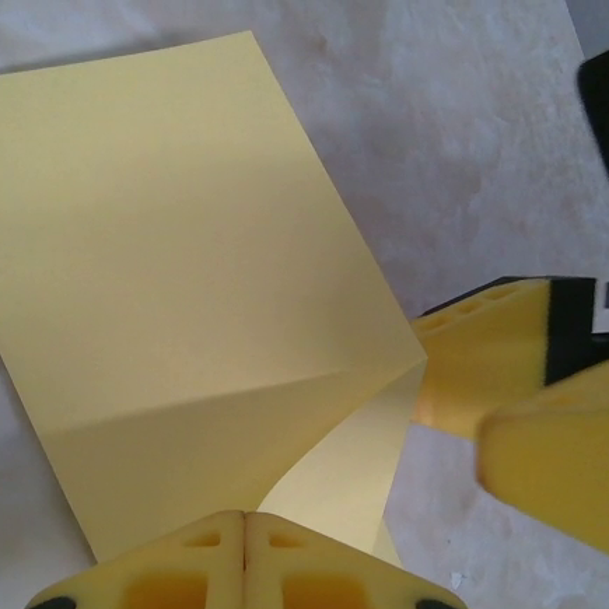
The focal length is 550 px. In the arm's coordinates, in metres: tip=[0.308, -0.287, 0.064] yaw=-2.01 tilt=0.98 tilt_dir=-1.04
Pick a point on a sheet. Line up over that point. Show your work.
Sheet: pixel (165, 252)
Going straight down, the gripper lands at: (117, 533)
Offset right in the picture ≈ 0.005 m
Offset up in the picture ≈ 0.071 m
Picture right, in the arm's axes = (cos(yaw), sin(yaw)) = (cos(-2.01), sin(-2.01)) = (-0.425, -0.905)
Picture up, in the arm's axes = (-sin(yaw), cos(yaw)) = (0.905, -0.425)
Move = offset right × picture right + offset up × picture up = 0.005 × (-0.425, -0.905) + 0.071 × (0.905, -0.425) = (0.062, -0.035) m
Goal = tip + move = (0.308, -0.287) + (0.062, -0.035) = (0.370, -0.322) m
Length of the move = √(0.062² + (-0.035)²) = 0.071 m
Lined up to begin with (within 0.02 m)? 0.071 ≥ 0.02, so no
